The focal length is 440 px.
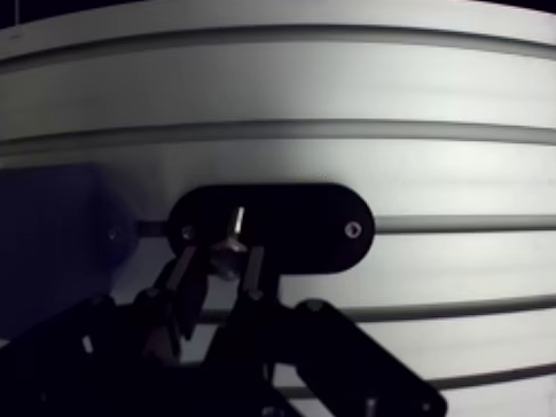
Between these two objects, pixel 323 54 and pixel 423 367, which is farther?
pixel 423 367

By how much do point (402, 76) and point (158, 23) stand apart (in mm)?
131

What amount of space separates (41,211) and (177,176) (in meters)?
0.08

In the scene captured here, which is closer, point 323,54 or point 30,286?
point 30,286

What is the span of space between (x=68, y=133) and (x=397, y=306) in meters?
0.21

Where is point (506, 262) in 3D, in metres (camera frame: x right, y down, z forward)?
(0.130, 0.031, 0.225)

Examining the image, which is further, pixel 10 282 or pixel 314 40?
pixel 314 40

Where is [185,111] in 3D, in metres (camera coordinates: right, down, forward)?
(-0.048, -0.050, 0.220)

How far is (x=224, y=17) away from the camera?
0.21 meters

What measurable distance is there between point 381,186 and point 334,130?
0.04 metres

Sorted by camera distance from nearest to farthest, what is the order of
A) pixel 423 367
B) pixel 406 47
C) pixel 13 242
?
pixel 13 242 < pixel 406 47 < pixel 423 367

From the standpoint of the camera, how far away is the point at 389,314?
0.24 m

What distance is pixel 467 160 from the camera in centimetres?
21.7

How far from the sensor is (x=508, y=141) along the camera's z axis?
8.51 inches

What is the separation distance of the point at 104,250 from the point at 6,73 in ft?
0.42

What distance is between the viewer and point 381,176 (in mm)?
221

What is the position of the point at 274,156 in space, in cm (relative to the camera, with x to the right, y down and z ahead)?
(-0.2, -2.6, 22.2)

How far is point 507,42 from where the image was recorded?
0.21 m

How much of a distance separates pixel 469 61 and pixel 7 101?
0.868 feet

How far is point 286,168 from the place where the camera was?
8.75 inches

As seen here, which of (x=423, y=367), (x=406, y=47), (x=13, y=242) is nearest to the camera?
(x=13, y=242)

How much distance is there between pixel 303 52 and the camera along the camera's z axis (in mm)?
213

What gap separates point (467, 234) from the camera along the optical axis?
22.4cm
